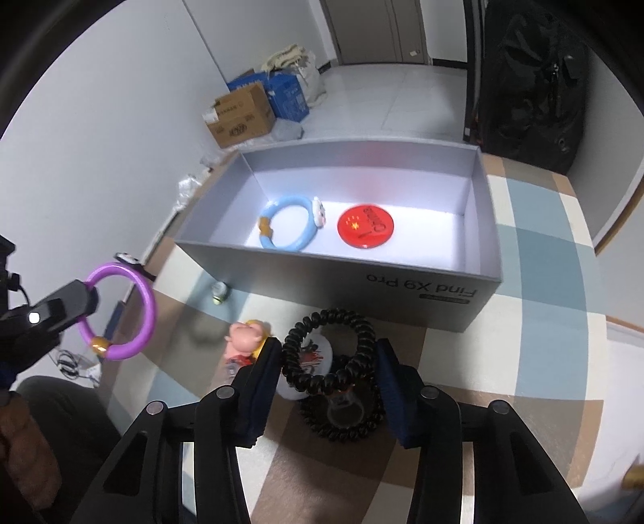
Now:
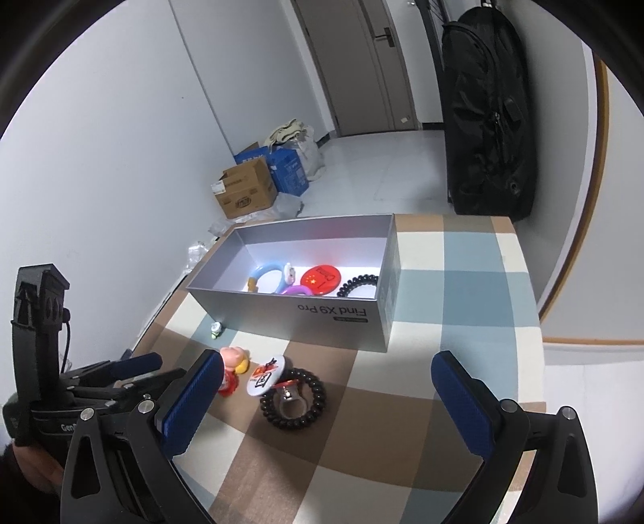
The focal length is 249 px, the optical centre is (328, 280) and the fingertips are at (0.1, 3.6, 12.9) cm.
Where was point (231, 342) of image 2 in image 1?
[242, 310]
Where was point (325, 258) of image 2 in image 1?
[369, 195]
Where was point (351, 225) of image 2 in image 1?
[410, 153]
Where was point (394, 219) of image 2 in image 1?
[477, 156]
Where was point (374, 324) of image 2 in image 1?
[473, 305]
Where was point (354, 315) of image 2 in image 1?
[455, 295]
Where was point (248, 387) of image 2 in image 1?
[278, 386]
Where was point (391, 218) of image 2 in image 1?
[473, 153]
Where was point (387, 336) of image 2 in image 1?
[473, 316]
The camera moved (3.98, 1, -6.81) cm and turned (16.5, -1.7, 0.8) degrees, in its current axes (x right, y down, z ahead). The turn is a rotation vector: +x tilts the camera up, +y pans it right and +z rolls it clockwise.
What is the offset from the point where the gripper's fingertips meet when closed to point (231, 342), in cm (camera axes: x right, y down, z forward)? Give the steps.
In image 1: (242, 310)
Lens distortion: too large to triangulate
Depth ≈ 23.2 cm
Right of the camera ≈ -9.8 cm
Down from the camera ≈ 6.3 cm
Offset = (right, down, depth) - fingertips = (-9.8, 6.3, 23.2) - (0.1, 3.6, 12.9) = (-9.9, 2.7, 10.3) cm
Is that point where the fingertips would close? no
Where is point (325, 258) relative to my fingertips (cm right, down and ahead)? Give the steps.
In image 1: (369, 195)
Lens distortion: small
Without the rotation = (369, 195) rotated by (-16.5, 1.7, -0.8) degrees = (374, 269)
Shift in x = 374 - 325 = 49 px
Pixels from centre = 374 - 328 = 46 px
Depth = (focal length × move right - pixels from centre × move ahead) / shift = (249 × 3.98 - 46 × (-6.81)) / 49 = (991.02 - (-313.26)) / 49 = 1304.28 / 49 = 26.6 cm
Right of the camera = (x - centre x) × depth / focal length = (325 - 328) × 26.6 / 249 = -0.3 cm
Down from the camera = (y - centre y) × depth / focal length = (258 - 280) × 26.6 / 249 = -2.4 cm
Offset = (right, down, depth) - fingertips = (-0.3, -2.4, 26.6) - (0.1, 3.6, 12.9) = (-0.4, -6.0, 13.7) cm
Is that point where the fingertips would close? no
